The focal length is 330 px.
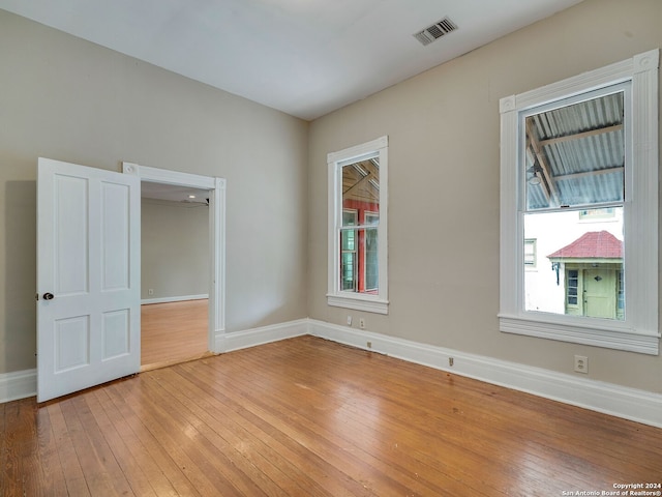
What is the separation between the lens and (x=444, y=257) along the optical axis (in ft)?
11.8

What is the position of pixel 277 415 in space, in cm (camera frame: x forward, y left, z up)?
(258, 42, -133)

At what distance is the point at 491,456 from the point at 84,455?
8.52 ft

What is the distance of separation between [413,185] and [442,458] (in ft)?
9.07

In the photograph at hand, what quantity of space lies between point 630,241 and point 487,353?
1.51 m

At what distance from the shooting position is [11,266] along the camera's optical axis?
9.48 ft

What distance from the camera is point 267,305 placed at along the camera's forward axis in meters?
4.72

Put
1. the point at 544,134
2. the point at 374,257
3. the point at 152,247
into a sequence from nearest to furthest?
1. the point at 544,134
2. the point at 374,257
3. the point at 152,247

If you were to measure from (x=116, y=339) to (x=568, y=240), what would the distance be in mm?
4434

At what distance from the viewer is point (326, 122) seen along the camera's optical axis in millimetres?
4961

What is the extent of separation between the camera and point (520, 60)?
3.05m

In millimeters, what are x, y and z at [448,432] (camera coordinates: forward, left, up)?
(2330, -840, -1314)

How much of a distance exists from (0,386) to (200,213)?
23.9ft

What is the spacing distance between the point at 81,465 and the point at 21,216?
2.25 metres

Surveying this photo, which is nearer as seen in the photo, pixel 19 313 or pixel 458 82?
pixel 19 313

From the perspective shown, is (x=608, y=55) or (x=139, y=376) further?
(x=139, y=376)

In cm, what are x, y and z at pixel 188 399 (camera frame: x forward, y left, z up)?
(288, 126, -133)

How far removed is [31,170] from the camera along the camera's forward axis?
297 cm

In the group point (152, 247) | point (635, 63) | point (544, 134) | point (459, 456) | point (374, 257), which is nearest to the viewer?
point (459, 456)

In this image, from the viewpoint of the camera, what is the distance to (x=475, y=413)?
8.52ft

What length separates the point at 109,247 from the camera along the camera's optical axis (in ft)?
10.6

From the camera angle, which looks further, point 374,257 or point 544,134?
point 374,257

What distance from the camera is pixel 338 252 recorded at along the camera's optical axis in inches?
191
